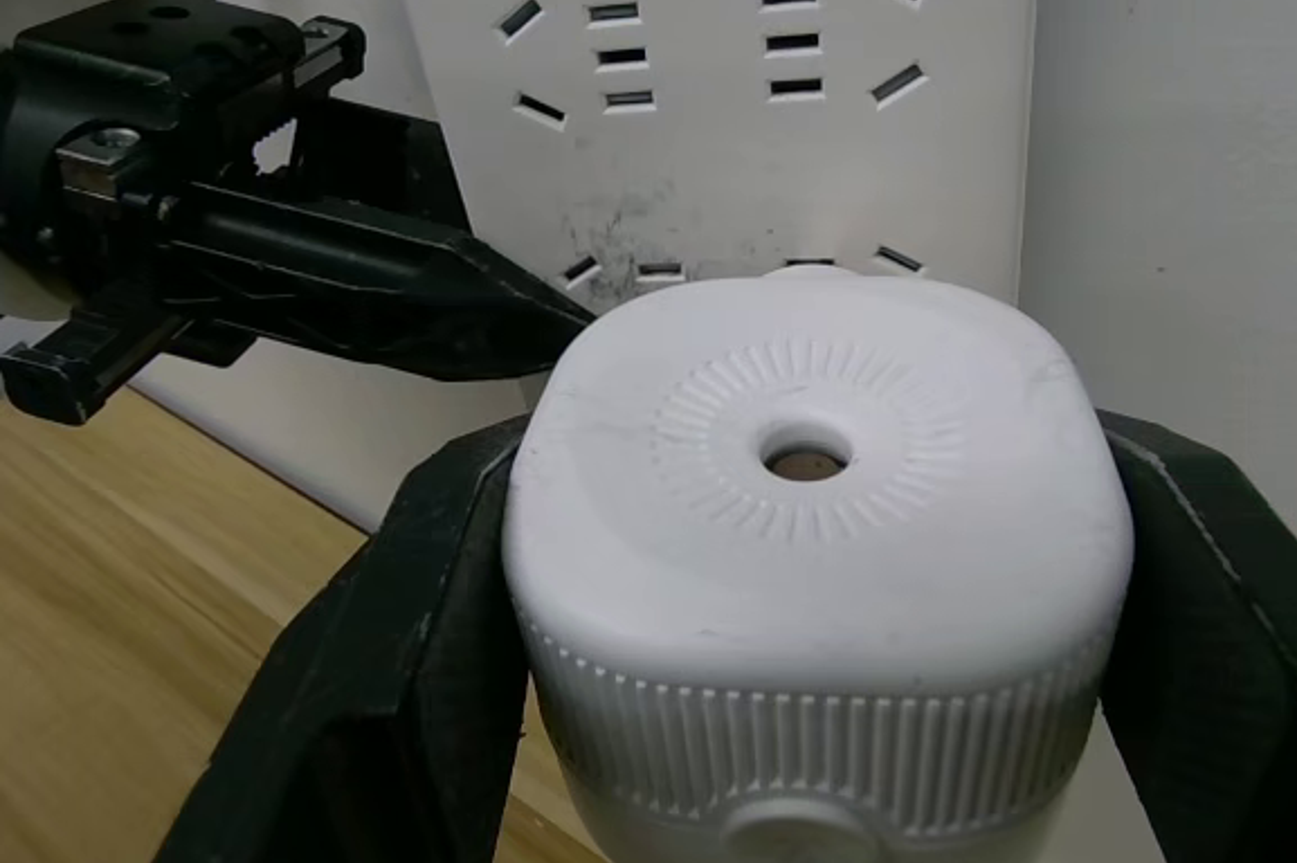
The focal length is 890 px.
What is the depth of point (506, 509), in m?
0.08
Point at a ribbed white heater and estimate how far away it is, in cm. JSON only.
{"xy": [826, 682], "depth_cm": 6.3}
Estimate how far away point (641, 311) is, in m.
0.10
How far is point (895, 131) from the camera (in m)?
0.12
